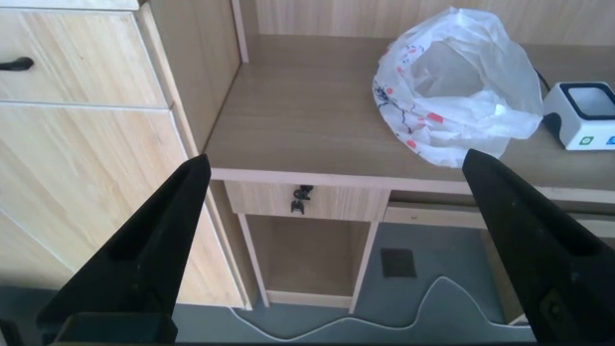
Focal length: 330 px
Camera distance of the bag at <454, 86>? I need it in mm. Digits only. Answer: 639
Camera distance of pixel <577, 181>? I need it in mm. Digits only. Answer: 506
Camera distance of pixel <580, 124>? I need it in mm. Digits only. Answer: 515
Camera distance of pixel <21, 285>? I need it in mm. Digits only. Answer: 1005
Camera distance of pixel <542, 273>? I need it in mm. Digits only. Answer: 85
